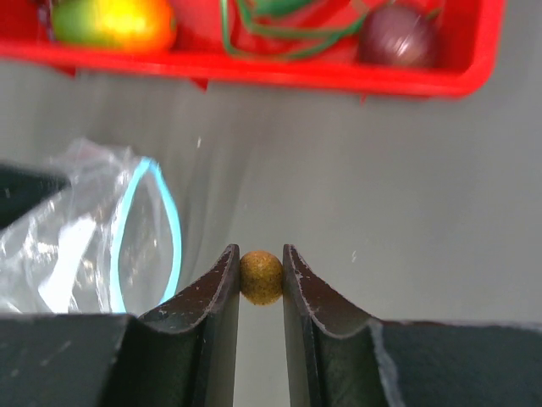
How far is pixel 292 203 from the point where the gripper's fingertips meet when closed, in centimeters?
16.4

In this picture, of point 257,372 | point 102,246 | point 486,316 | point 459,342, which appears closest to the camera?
point 459,342

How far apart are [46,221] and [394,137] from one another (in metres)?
0.368

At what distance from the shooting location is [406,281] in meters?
0.294

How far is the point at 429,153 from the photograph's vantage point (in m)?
0.288

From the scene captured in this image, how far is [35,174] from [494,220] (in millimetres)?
396

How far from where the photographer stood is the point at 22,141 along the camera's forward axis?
35.9cm

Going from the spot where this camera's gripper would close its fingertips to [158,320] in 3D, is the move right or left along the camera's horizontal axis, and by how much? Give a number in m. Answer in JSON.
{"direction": "left", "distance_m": 0.020}

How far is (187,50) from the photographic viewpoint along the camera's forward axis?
1.051ft

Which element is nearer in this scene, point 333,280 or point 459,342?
point 459,342

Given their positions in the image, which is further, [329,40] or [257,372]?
[257,372]

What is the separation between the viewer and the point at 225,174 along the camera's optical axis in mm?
321

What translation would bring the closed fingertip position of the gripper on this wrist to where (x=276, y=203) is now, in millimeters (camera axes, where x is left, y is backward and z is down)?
(-9, -164, -22)

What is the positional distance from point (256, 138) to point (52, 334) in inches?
11.52

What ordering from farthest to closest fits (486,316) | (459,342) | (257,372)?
(257,372)
(486,316)
(459,342)

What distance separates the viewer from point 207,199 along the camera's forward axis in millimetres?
325

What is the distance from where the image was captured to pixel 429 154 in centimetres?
28.8

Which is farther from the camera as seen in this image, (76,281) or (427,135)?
(76,281)

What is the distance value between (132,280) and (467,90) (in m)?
0.336

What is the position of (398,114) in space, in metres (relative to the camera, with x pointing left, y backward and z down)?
(-0.113, -0.292, -0.081)

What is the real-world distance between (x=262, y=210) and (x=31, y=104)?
279mm

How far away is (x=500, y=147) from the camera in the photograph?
0.278 meters

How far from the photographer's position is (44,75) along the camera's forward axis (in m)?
0.353

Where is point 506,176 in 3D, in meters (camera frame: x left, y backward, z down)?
(-0.199, -0.278, -0.025)

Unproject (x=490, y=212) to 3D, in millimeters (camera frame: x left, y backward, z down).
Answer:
(-188, -280, 5)

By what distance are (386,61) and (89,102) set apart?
294mm

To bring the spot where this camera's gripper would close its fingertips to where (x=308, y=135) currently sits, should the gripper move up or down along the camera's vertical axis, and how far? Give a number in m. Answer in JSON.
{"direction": "up", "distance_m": 0.086}
